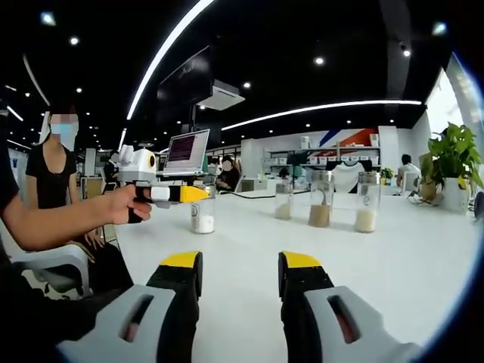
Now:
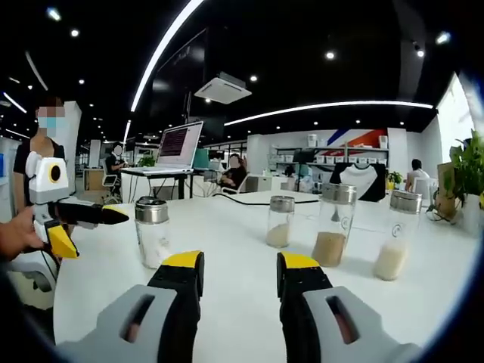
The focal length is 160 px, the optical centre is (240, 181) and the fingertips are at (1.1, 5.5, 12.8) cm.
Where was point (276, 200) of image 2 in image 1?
[280, 185]
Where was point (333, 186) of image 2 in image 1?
[320, 172]
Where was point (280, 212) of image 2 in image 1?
[283, 194]
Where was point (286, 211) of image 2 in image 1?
[288, 192]
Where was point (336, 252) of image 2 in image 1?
[325, 215]
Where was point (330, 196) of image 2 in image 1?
[317, 177]
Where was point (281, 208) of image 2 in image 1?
[284, 190]
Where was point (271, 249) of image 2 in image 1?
[277, 224]
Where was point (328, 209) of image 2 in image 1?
[318, 194]
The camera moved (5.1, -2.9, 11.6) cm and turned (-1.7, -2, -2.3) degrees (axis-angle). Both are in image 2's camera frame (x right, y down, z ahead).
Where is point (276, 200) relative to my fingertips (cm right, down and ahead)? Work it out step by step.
Same point in image 1: (280, 185)
Lens distortion: small
Corrected for the turn = (280, 185) rotated by (1.7, 2, 2.3) degrees = (286, 182)
Disparity in y = 182 - 200 = -18 px
Pixels from centre = 182 - 181 = 1 px
Depth = (focal length · move down - pixels from centre · move ahead) / disparity = (160 · (-2.9) - 1 · 11.6) / (-18) = (-464 - 11.6) / (-18) = -475.6 / (-18) = 26.4 cm
Right of the camera ≈ 6.0 cm
Down from the camera ≈ 3.3 cm
Offset = (right, down, depth) - fingertips = (6.0, 3.3, 26.4) - (1.1, 5.5, 12.8) = (4.9, -2.2, 13.6) cm
Between the fingers? no
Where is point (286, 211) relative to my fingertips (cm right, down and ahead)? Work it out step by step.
Same point in image 1: (288, 192)
Lens distortion: small
Corrected for the turn = (288, 192) rotated by (1.7, 2, 2.3) degrees = (294, 189)
Disparity in y = 189 - 211 = -22 px
Pixels from centre = 189 - 181 = 8 px
Depth = (focal length · move down - pixels from centre · move ahead) / disparity = (160 · (-2.9) - 8 · 11.6) / (-22) = (-464 - 92.8) / (-22) = -556.8 / (-22) = 25.3 cm
Right of the camera ≈ 7.5 cm
Down from the camera ≈ 5.0 cm
Offset = (right, down, depth) - fingertips = (7.5, 5.0, 25.3) - (1.1, 5.5, 12.8) = (6.4, -0.5, 12.5) cm
Between the fingers? no
